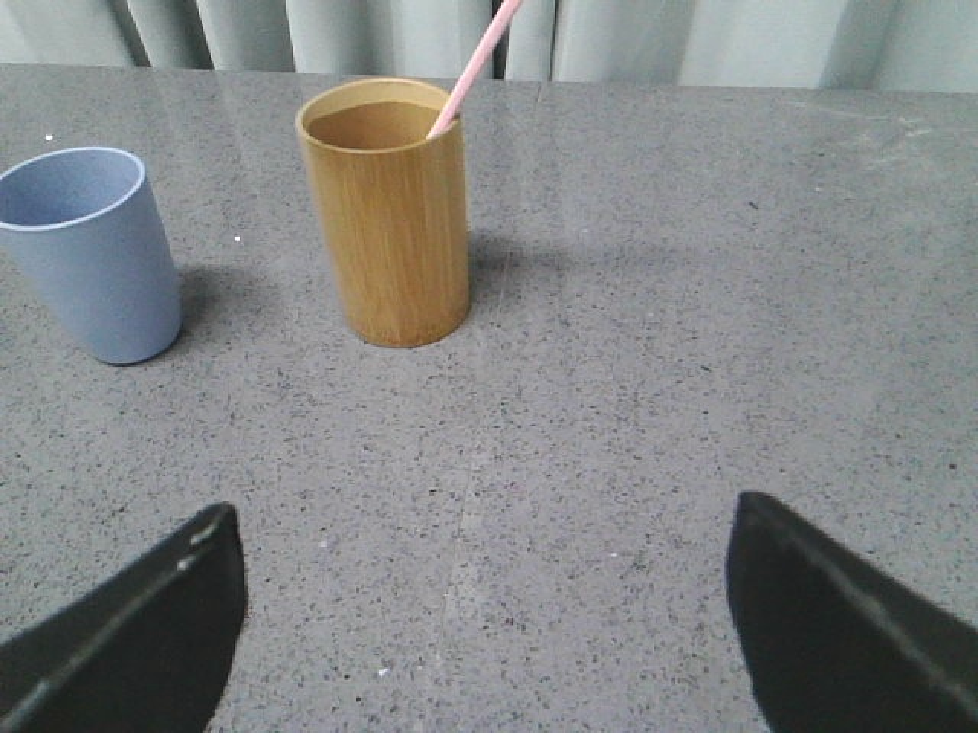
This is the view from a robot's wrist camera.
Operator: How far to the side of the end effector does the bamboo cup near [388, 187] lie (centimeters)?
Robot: left 5.0cm
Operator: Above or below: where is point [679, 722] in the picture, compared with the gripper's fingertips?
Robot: below
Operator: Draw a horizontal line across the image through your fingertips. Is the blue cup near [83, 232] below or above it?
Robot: above
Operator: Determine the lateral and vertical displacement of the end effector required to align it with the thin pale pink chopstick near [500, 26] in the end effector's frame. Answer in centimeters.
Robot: right 0.2cm, then up 8.7cm
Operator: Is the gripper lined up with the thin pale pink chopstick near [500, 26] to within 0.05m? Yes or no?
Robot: no
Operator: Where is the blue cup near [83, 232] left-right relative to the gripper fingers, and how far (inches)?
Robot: left 7.7in
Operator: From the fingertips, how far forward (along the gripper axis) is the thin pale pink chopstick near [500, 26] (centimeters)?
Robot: 26.8cm
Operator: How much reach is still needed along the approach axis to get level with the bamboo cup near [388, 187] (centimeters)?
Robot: 26.5cm
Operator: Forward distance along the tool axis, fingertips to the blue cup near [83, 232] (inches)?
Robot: 10.1in
